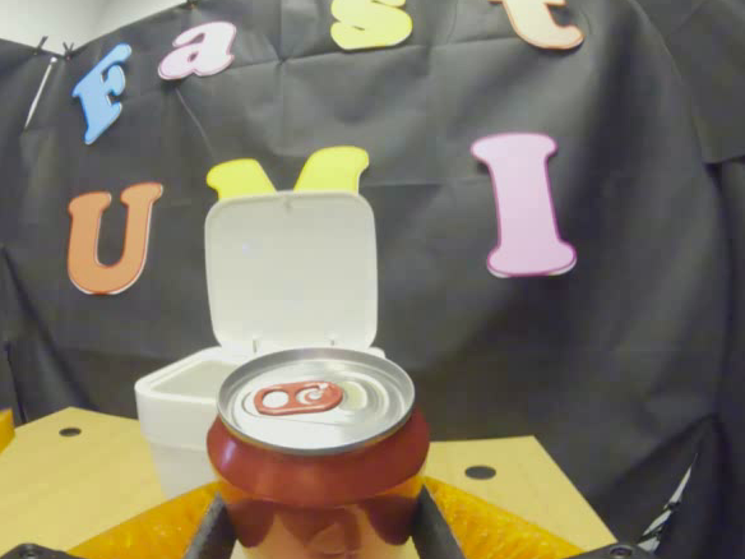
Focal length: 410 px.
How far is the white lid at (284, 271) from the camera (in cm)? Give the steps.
Physical size ≈ 19.9 cm
Endpoints: (207, 275), (377, 267)
Apparent size = √((377 − 207)² + (275 − 267)²) = 170 px
Distance from the camera = focal length × physical size ÷ apparent size = 410 × 19.9 ÷ 170 = 48.0 cm
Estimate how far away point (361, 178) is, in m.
0.77
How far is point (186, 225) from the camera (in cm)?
86.7
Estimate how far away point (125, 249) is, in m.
0.90
